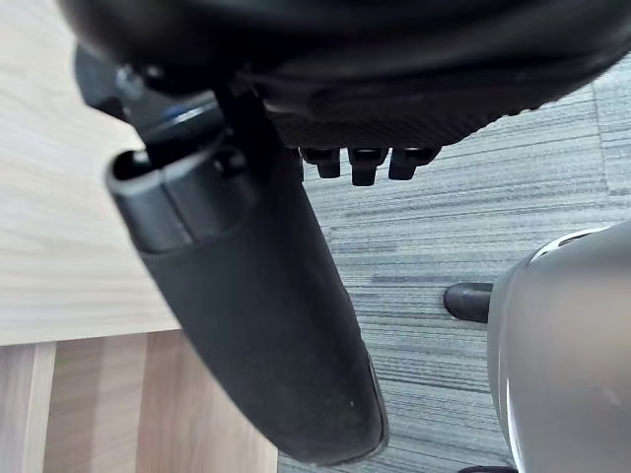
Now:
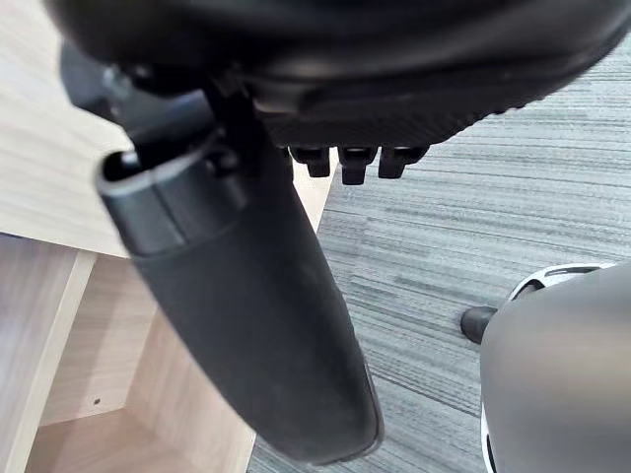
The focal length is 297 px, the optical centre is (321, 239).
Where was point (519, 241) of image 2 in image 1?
[475, 215]
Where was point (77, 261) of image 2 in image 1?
[37, 354]
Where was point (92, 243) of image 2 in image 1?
[46, 331]
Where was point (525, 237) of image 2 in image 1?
[479, 210]
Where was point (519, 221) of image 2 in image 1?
[470, 196]
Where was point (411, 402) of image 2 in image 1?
[418, 395]
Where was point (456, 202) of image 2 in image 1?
[410, 192]
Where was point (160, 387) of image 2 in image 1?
[166, 452]
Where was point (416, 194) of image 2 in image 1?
[371, 193]
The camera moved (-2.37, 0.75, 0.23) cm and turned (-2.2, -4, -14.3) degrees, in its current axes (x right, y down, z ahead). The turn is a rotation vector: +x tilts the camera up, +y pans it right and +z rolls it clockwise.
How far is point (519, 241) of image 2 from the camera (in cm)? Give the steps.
Same point in image 1: (475, 215)
Lens distortion: small
Without the rotation = (475, 215) rotated by (2.2, 4, 14.3) degrees = (505, 246)
Shift in x = 505 - 519 = -14 px
Pixels from centre = 505 - 321 = 184 px
Depth = (focal length * move right - pixels from centre * move ahead) / shift = (297 * (-2.37) - 184 * 0.23) / (-14) = (-703.89 - 42.32) / (-14) = -746.21 / (-14) = 53.3 cm
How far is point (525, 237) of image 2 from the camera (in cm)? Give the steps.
Same point in image 1: (479, 210)
Lens distortion: small
Without the rotation = (479, 210) rotated by (2.2, 4, 14.3) degrees = (511, 242)
Shift in x = 511 - 525 = -14 px
Pixels from centre = 511 - 321 = 190 px
Depth = (focal length * move right - pixels from centre * move ahead) / shift = (297 * (-2.37) - 190 * 0.23) / (-14) = (-703.89 - 43.7) / (-14) = -747.59 / (-14) = 53.4 cm
